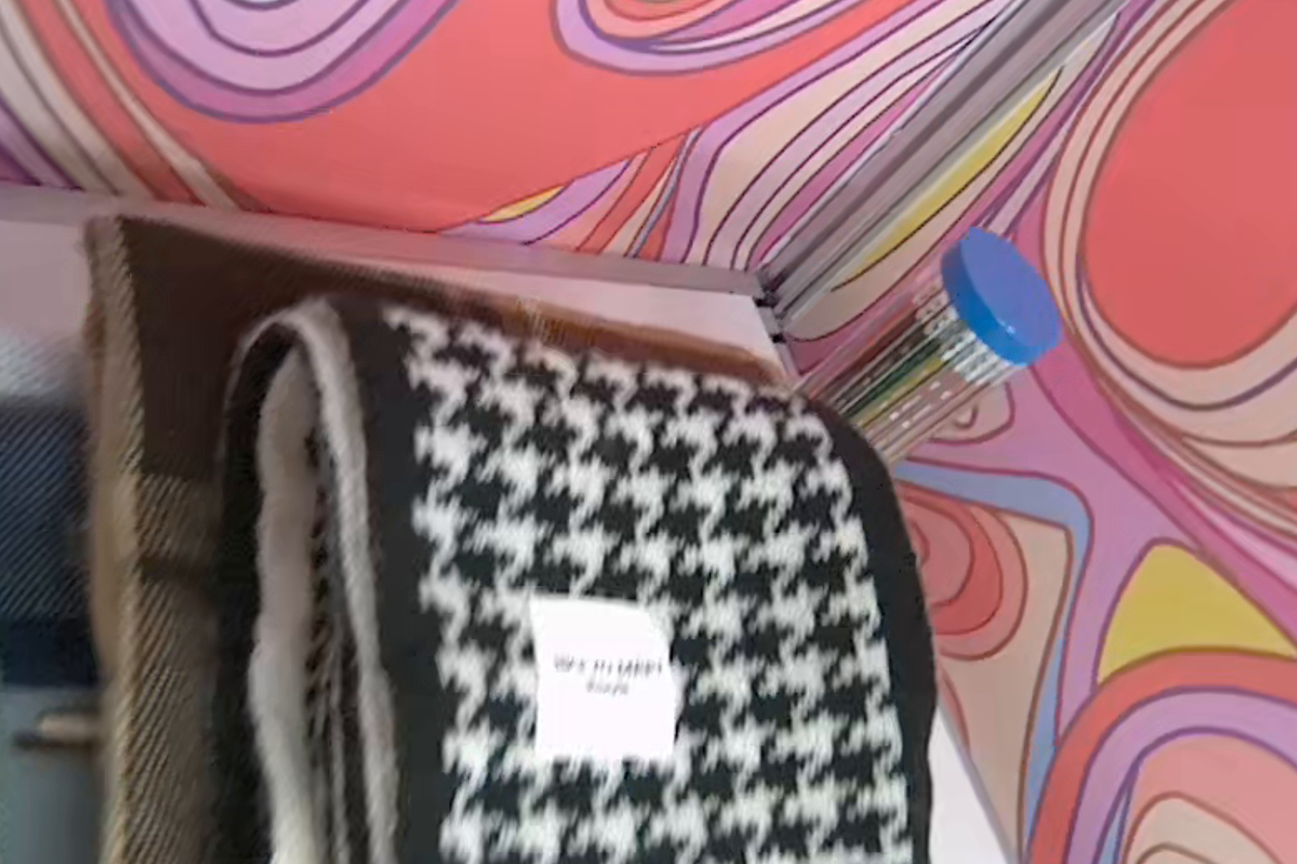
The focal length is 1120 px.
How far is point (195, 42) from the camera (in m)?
0.496
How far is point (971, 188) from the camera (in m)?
0.755
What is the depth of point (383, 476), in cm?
27.2
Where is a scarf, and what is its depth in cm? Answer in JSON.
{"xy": [606, 645], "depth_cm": 31.3}
